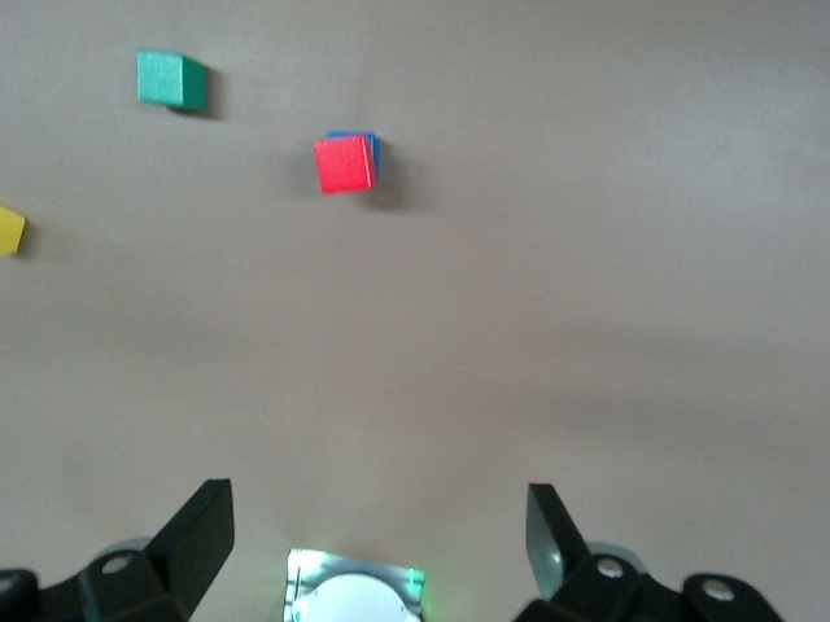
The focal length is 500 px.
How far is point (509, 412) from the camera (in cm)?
63.8
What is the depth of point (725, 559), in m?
0.68
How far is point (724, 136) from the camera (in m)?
0.54
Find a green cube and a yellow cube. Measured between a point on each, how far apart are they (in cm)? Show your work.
Green cube: pixel (171, 80), depth ≈ 50.6 cm
Yellow cube: pixel (11, 231), depth ≈ 58.7 cm
Difference across the image ≈ 26.9 cm
Depth difference = 58.7 − 50.6 = 8.1 cm
Distance = √(difference across the image² + depth difference²) = √(26.9² + 8.1²) = 28.1 cm
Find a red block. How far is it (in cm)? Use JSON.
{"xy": [344, 163], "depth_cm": 48.2}
